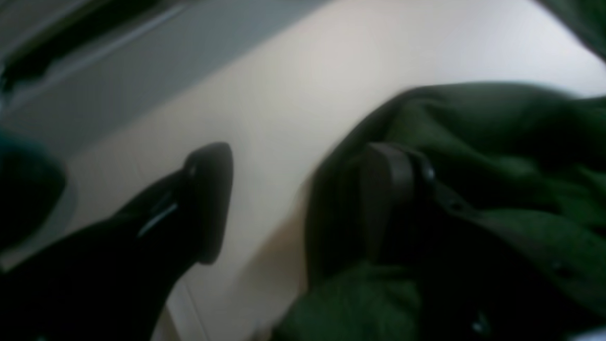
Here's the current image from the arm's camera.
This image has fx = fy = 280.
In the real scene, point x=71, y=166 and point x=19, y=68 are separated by sixteen centimetres, point to point.
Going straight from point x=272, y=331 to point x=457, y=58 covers twenty-six centimetres.
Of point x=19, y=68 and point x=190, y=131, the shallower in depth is point x=190, y=131.
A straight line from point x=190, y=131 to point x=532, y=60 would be twenty-nine centimetres long.
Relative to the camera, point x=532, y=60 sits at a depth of twenty-three centimetres.
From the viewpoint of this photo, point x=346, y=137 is twenty-three centimetres away.
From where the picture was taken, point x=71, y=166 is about twenty-seven centimetres away.
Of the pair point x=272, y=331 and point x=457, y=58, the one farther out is point x=457, y=58.
